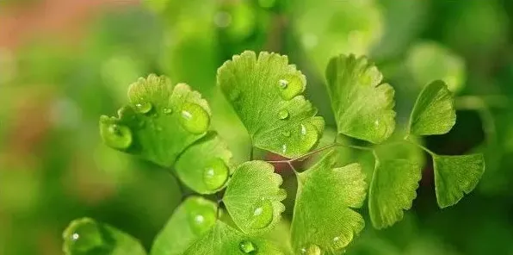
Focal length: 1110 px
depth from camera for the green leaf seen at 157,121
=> Depth: 122 millimetres.
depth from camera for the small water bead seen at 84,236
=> Depth: 125 millimetres.
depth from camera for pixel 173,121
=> Depth: 121 millimetres.
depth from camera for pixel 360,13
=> Depth: 154 millimetres.
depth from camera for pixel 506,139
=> Depth: 151 millimetres.
